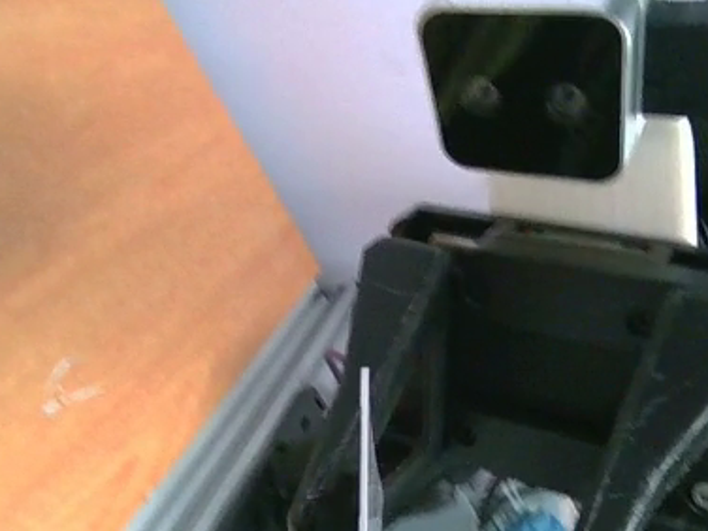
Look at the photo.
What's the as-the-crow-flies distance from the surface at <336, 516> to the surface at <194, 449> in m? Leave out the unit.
0.328
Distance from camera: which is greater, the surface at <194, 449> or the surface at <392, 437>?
surface at <194, 449>
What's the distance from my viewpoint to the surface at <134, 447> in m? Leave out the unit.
0.409
